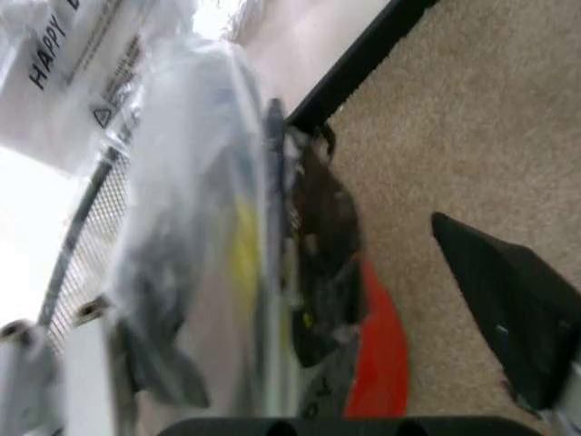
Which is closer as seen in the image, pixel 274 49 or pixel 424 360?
pixel 424 360

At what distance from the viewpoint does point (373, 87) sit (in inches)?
17.38

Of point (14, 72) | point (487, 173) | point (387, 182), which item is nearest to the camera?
point (14, 72)

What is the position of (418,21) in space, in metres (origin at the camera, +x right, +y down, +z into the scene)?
(0.186, -0.212, 0.417)

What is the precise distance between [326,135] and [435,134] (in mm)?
160

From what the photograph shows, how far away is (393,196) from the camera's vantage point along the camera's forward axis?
38.8 centimetres

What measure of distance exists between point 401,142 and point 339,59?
5.02 inches

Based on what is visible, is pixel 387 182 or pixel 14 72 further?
pixel 387 182

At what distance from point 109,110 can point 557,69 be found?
51.4cm

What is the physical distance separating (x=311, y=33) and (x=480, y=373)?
36.2 cm

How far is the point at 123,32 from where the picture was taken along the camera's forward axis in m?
0.297

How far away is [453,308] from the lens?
0.329 metres

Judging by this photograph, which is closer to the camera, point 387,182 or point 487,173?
point 487,173

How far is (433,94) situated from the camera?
0.392m

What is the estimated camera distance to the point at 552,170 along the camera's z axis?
0.307 m

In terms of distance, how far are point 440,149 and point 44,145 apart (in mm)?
463

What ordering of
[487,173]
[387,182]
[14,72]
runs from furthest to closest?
[387,182]
[487,173]
[14,72]

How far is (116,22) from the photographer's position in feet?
0.949

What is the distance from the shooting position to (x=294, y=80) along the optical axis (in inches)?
16.91

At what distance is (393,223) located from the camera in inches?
15.01

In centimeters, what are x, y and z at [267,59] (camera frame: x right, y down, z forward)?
(-2.8, -16.3, 40.0)

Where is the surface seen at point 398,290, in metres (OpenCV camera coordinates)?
(0.137, 0.065, 0.363)

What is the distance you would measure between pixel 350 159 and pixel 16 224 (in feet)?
1.671
